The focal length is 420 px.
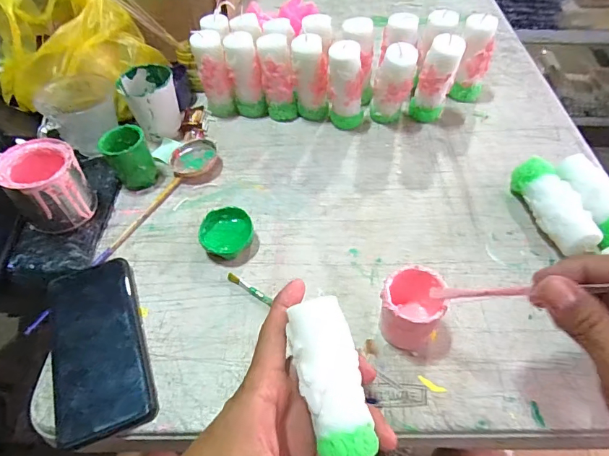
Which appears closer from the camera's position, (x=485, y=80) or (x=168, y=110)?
(x=168, y=110)

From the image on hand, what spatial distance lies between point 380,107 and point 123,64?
1.123ft

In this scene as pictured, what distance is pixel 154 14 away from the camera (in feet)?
1.92

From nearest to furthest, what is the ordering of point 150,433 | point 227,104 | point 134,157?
point 150,433, point 134,157, point 227,104

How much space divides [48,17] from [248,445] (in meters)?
0.63

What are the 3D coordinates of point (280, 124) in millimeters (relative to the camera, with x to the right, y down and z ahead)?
(-33, -143, 572)

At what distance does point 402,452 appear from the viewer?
1.00m

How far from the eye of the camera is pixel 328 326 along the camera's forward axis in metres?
0.28

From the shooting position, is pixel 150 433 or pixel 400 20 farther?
pixel 400 20

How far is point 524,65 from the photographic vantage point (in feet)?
2.15

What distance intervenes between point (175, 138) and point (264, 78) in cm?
14.2

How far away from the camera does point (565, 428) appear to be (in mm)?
328

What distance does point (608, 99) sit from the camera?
1.60m

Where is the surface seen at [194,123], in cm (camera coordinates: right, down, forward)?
(-14.7, -14.0, 55.7)

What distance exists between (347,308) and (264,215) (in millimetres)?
144

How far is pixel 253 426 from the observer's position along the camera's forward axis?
25.7cm

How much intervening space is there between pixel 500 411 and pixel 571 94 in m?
1.67

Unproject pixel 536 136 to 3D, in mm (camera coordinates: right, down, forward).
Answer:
(297, -117, 533)

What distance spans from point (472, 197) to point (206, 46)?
36.4 cm

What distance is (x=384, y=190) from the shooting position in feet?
1.60

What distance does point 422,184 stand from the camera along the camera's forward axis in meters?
0.49

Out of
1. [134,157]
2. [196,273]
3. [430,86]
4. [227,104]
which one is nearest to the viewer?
[196,273]

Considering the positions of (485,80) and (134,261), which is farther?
(485,80)
